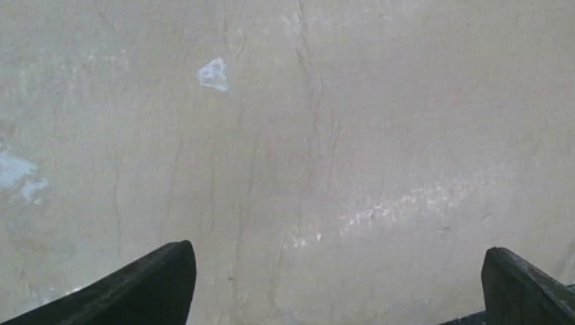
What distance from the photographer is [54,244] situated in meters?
0.307

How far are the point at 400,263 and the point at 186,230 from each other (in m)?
0.129

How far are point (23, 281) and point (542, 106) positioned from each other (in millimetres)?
313

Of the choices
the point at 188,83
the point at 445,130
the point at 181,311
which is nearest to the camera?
the point at 181,311

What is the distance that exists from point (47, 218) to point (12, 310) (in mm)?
52

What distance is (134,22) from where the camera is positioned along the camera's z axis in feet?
0.959

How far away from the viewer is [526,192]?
13.57 inches

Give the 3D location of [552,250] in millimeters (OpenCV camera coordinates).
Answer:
(179, 60, 356)

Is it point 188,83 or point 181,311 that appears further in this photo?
point 188,83

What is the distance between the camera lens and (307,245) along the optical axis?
329mm

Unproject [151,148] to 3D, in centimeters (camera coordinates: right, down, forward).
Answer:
(-7.0, -0.7, 30.5)

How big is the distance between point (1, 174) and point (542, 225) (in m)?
0.316

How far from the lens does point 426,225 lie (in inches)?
13.30

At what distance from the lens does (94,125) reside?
29.9cm

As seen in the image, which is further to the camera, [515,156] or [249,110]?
[515,156]

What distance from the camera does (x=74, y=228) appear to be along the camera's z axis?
307mm

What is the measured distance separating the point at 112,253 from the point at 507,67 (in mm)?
251

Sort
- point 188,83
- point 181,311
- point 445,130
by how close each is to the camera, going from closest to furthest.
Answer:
1. point 181,311
2. point 188,83
3. point 445,130

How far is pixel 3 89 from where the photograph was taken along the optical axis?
29.0 centimetres

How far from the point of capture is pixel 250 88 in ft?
1.006

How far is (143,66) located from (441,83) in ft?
0.544

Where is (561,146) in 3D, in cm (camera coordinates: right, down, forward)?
(17.9, -1.1, 34.2)

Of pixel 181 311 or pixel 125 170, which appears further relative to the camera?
pixel 125 170
